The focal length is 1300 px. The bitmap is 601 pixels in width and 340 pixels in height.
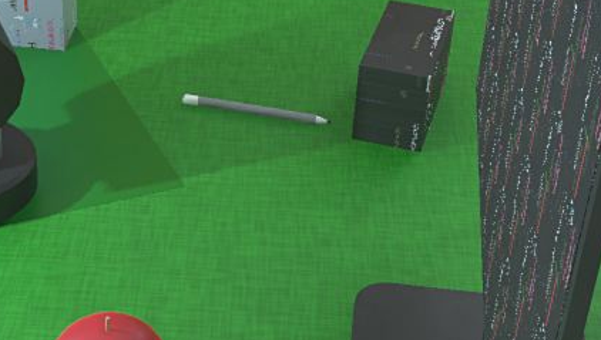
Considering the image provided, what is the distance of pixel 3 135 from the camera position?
1.081 meters

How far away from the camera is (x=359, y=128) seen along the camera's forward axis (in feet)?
3.830

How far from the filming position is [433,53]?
1.156 meters

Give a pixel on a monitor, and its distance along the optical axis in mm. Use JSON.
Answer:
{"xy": [531, 224], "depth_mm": 651}

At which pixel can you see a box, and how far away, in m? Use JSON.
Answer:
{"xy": [402, 76], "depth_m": 1.127}

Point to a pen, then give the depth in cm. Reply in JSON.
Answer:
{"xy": [254, 110], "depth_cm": 119.4}

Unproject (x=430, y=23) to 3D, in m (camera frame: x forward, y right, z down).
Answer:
(1.202, 0.120, -0.135)

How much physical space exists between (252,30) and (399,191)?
0.304 meters

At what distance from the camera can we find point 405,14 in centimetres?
121.3

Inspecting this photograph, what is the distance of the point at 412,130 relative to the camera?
3.786ft

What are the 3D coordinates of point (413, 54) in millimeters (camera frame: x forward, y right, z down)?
(1151, 100, -102)

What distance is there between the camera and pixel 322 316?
0.972 m

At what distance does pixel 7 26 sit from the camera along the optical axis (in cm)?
126.3

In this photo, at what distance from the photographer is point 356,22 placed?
1.363 metres
